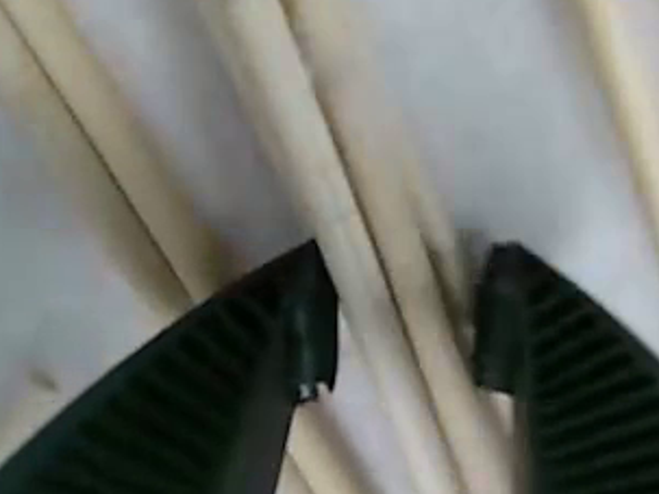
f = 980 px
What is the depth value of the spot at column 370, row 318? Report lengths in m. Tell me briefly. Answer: 0.13 m from the camera.
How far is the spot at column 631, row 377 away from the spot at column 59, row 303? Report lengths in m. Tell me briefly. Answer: ~0.07 m
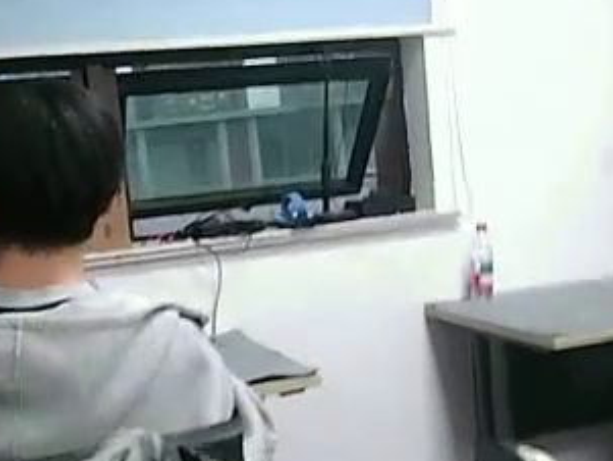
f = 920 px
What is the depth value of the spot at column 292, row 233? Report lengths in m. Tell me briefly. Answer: 2.28 m from the camera.
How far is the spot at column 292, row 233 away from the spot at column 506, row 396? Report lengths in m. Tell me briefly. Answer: ~0.63 m
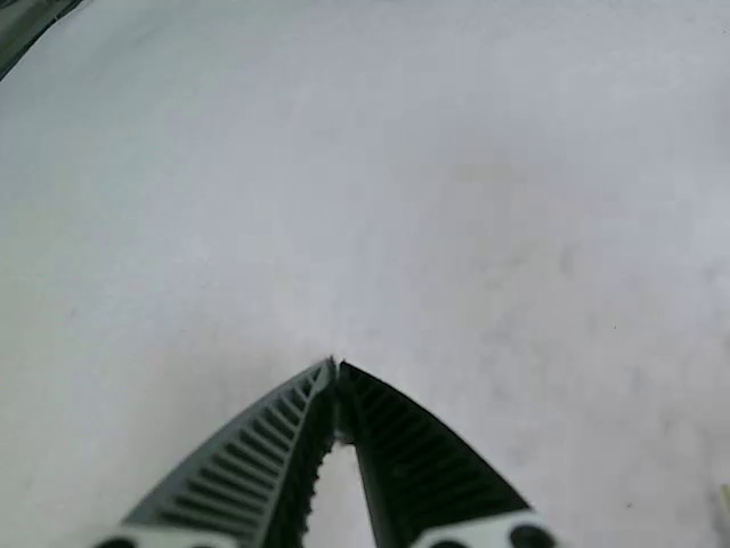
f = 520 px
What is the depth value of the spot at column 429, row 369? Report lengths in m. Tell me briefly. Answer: 0.19 m from the camera.
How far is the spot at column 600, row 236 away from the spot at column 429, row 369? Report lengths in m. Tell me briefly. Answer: ~0.09 m
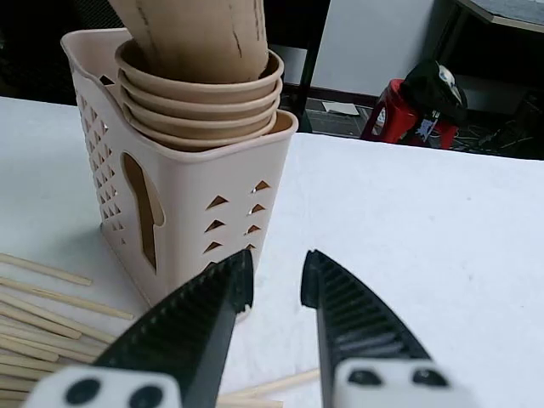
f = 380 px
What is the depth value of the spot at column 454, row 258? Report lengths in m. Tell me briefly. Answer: 0.36 m from the camera.
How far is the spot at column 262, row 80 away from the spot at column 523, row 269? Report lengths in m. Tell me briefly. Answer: ~0.33 m
